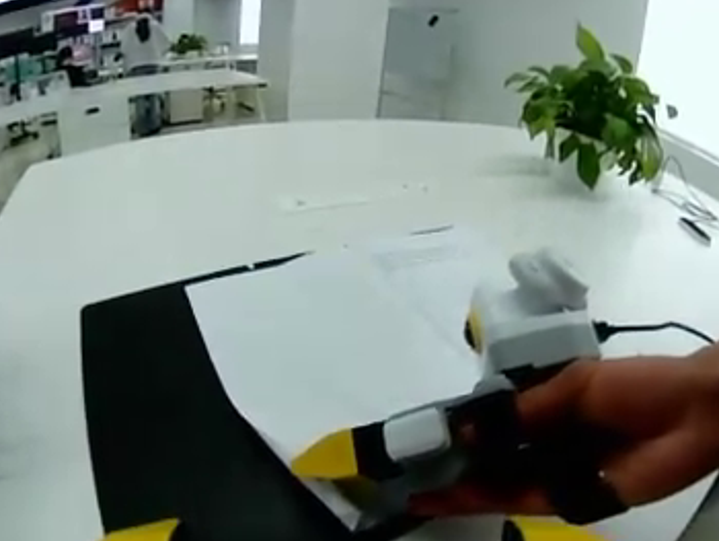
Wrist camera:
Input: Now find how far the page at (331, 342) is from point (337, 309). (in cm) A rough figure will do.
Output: 5cm or so.
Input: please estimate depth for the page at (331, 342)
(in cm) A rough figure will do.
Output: The depth is 35cm.
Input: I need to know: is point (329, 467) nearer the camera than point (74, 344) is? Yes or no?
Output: Yes
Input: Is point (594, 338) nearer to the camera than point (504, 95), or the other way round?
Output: Point (594, 338) sits closer.
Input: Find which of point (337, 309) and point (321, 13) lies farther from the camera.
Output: Point (321, 13).
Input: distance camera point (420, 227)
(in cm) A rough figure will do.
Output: Estimated at 59cm.
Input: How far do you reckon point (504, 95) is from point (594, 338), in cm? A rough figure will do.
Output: roughly 304cm
